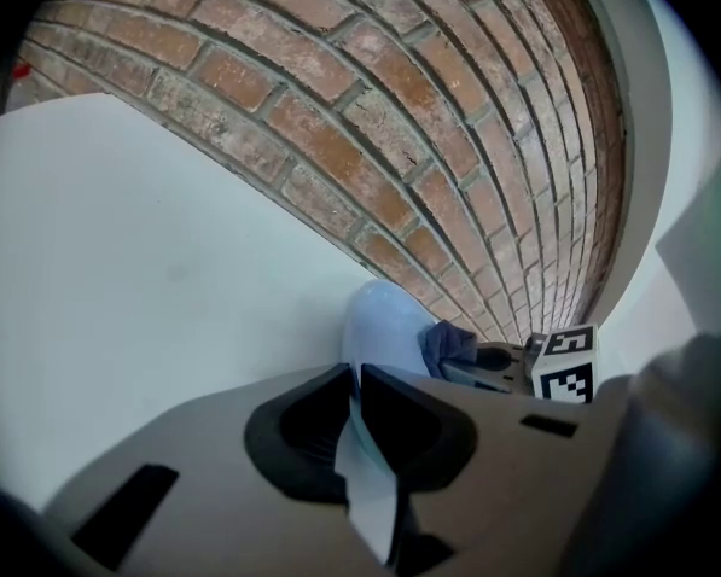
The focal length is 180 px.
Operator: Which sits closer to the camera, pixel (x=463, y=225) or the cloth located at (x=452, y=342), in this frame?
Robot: cloth located at (x=452, y=342)
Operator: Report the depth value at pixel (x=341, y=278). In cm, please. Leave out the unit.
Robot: 24.7
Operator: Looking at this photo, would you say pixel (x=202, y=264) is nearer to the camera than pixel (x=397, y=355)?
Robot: yes
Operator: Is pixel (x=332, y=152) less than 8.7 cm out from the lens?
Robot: no
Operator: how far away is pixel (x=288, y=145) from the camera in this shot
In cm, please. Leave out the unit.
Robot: 17.1
